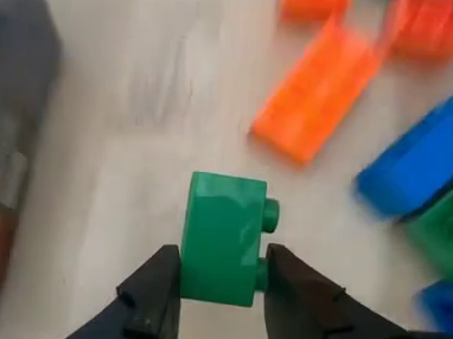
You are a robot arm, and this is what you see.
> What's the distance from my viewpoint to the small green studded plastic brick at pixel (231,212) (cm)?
9.6
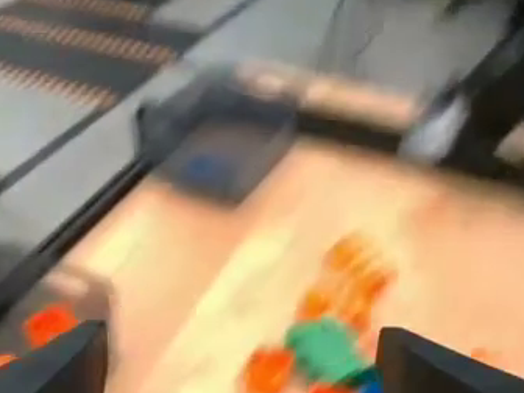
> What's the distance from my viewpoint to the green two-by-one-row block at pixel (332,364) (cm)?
41.1
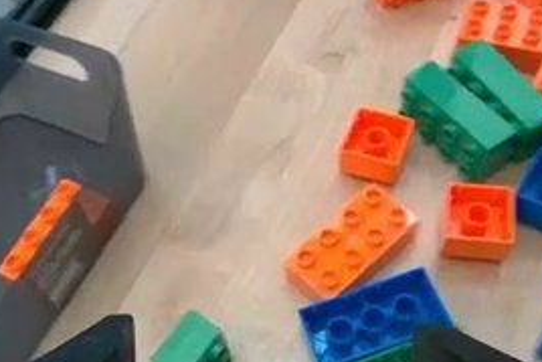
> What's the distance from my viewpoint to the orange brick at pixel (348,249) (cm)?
32.9
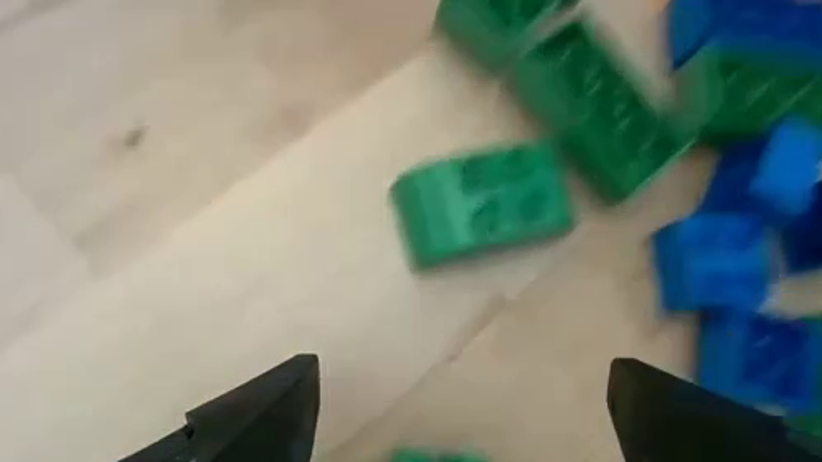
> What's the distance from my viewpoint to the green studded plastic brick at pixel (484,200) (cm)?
18.4
